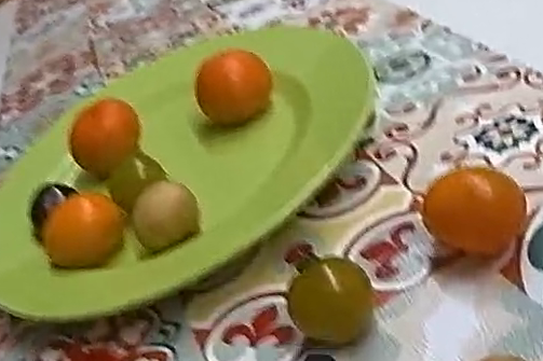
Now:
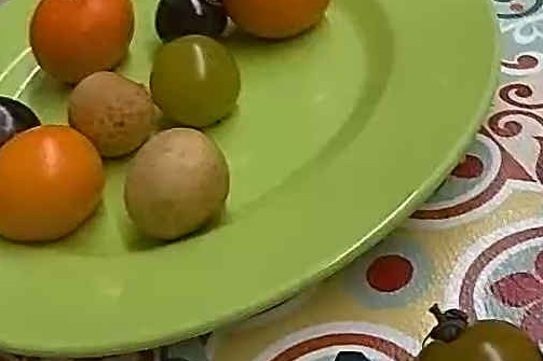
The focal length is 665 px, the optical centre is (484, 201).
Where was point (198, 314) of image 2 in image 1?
[174, 280]
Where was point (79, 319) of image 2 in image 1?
[105, 296]
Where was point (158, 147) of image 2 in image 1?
[151, 192]
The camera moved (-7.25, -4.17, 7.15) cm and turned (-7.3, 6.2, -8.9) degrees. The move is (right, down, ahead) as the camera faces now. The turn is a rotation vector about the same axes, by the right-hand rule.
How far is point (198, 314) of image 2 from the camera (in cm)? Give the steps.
In image 1: (174, 280)
Lens distortion: too large to triangulate
Depth by eye ≈ 12.9 cm
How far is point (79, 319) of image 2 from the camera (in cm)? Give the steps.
In image 1: (105, 296)
Lens distortion: too large to triangulate
Depth by eye ≈ 12.8 cm
